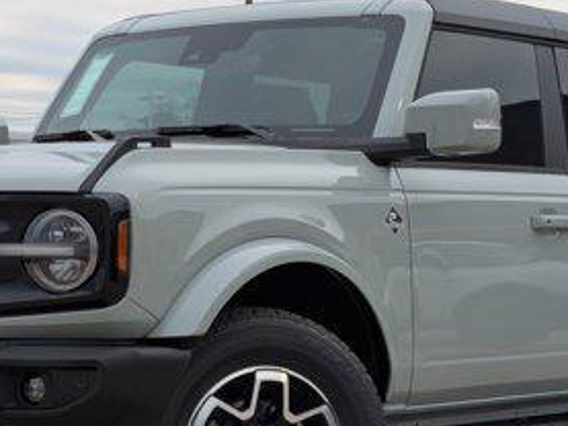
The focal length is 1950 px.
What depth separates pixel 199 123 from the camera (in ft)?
23.0

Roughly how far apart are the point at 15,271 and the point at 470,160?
6.72 feet

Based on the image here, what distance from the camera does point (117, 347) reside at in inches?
220

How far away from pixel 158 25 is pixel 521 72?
1.42 m

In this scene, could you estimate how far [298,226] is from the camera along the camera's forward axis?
616 centimetres

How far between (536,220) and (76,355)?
2288 mm

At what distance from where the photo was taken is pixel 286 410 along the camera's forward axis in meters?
5.98

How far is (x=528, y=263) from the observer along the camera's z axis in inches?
281

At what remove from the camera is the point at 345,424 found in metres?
6.11

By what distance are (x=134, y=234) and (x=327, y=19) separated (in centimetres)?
182

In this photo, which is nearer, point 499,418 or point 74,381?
point 74,381

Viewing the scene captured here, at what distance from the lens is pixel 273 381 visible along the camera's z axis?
19.5 feet

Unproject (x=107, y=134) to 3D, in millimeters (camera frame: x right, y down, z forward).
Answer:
(-640, -287, 7099)

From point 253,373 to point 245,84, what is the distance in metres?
1.52

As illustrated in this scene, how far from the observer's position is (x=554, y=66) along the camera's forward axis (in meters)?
7.73

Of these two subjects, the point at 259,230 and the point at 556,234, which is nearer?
the point at 259,230

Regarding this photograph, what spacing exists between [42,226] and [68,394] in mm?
497

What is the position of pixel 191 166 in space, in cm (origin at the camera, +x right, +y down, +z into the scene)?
(-28, -14, 591)

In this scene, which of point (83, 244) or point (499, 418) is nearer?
point (83, 244)

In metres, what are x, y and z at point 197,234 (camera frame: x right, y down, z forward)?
(-0.26, 0.06, 5.82)

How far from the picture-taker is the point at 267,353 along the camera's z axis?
5941mm
